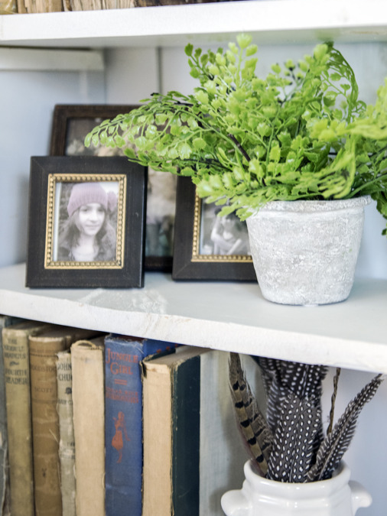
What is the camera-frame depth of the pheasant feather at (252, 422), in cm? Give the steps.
Edges: (230, 353), (265, 476)
Physical size parallel to the image plane: about 15.0 cm
Size in pixels = sqrt((265 - 230)^2 + (476 - 353)^2) = 128 px
Focal length: about 670 px
Distance = focal length * physical size / size in pixels = 670 * 15.0 / 128 = 78.5 cm
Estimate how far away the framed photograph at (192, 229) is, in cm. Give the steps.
Edges: (187, 177), (187, 281)
Physical size parallel to the image plane: about 13.7 cm
Size in pixels = 281 - 177 = 104 px
Distance = focal length * physical size / size in pixels = 670 * 13.7 / 104 = 88.3 cm
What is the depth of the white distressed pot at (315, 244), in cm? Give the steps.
Edges: (247, 231), (362, 231)
Physical size parallel to the image plane: about 12.5 cm
Size in pixels = 362 - 247 = 115 px
Distance = focal length * physical size / size in pixels = 670 * 12.5 / 115 = 72.8 cm
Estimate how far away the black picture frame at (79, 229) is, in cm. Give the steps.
Edges: (88, 155), (87, 288)
Physical size parallel to the image plane: about 17.4 cm
Size in pixels = sqrt((88 - 87)^2 + (288 - 155)^2) = 133 px
Distance = focal length * physical size / size in pixels = 670 * 17.4 / 133 = 87.7 cm
